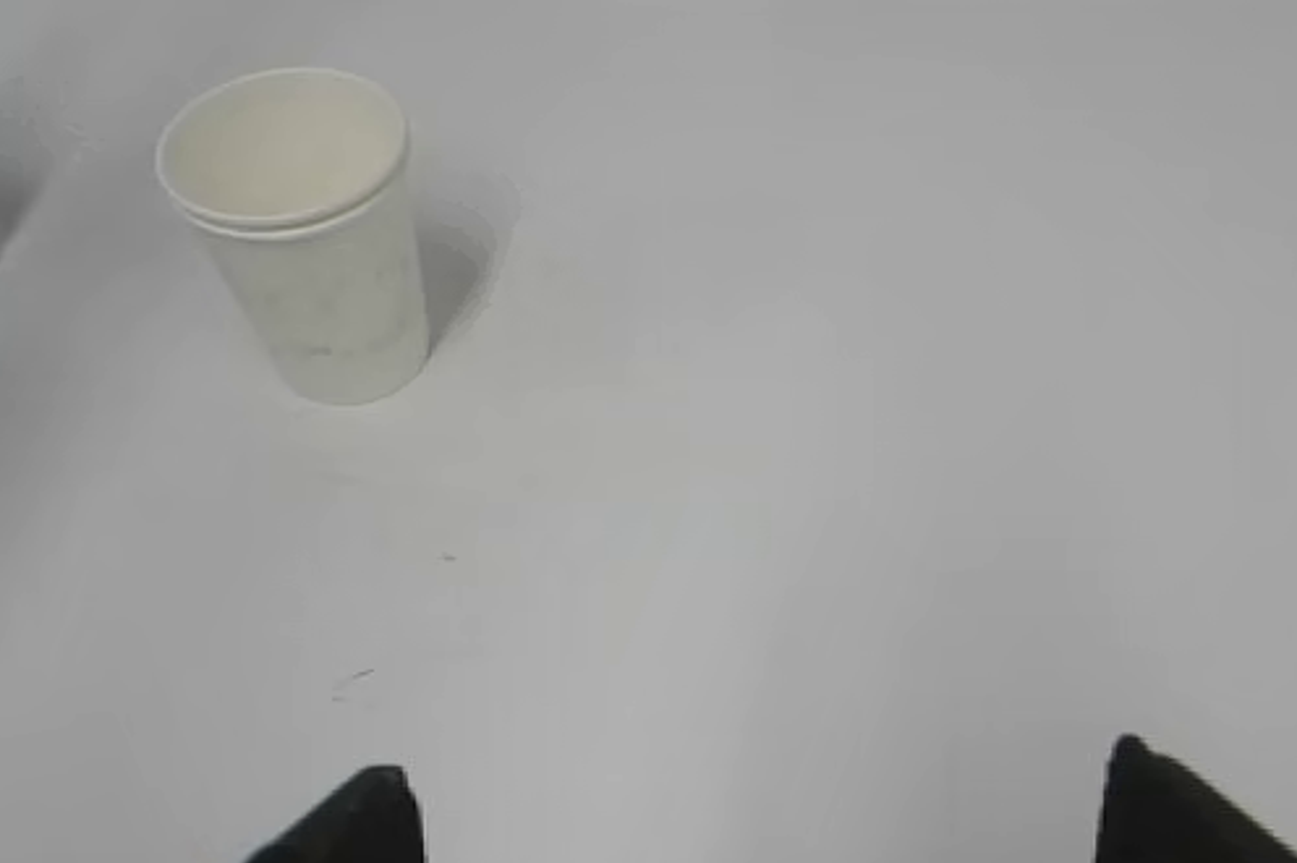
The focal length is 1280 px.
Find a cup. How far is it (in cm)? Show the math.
Position in the image: (304, 234)
Edges: (230, 286), (409, 172)
Span in pixels = √((409 - 230)² + (286 - 172)²) = 212 px
Real span ≈ 6.4 cm
Depth = focal length · real span / span in pixels = 1280 · 6.4 / 212 = 38.6 cm
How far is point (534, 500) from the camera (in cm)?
41.5
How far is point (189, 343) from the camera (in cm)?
44.9
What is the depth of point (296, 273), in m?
0.386
